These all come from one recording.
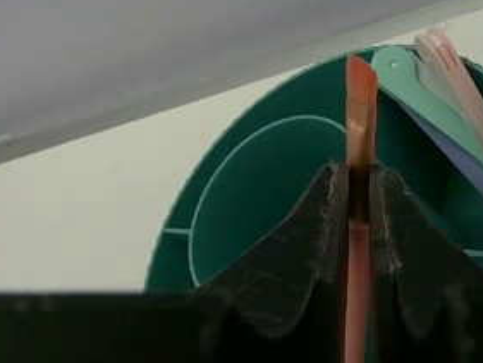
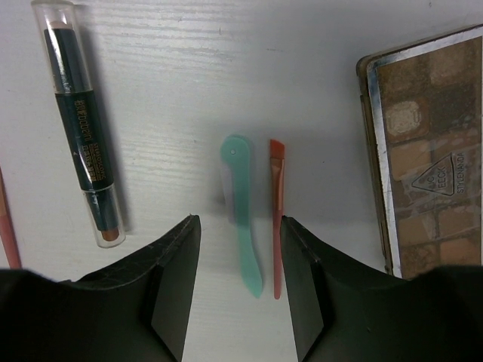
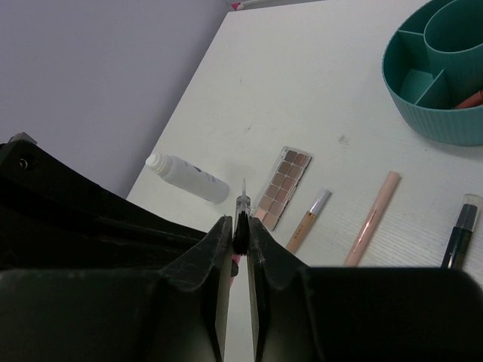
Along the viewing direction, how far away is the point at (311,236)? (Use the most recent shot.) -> 406 mm
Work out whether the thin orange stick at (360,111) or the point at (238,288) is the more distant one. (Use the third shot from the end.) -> The thin orange stick at (360,111)
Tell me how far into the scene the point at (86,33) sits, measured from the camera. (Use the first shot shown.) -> 483 mm
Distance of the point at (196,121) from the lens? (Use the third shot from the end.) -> 452 mm
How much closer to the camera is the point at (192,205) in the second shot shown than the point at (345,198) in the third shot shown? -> 226 mm
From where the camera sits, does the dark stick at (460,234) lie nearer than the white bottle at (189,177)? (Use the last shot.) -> Yes
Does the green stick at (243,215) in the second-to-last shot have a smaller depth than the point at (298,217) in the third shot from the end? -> No
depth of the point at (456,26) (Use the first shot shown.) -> 344 mm
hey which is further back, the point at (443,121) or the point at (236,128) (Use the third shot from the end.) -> The point at (236,128)
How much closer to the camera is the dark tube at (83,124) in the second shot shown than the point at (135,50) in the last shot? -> 557 mm
